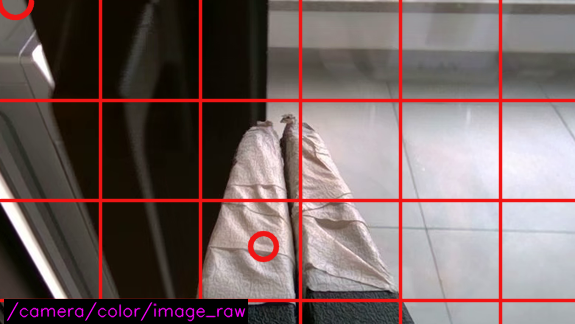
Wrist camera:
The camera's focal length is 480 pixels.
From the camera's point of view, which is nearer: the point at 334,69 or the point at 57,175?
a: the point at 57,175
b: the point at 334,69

a

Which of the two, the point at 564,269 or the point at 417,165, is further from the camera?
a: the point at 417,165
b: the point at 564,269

a

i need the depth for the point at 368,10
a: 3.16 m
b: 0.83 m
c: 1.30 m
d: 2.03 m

d

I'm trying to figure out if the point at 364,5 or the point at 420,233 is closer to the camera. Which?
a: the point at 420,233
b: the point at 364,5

a

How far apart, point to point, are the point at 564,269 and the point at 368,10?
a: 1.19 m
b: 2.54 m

a

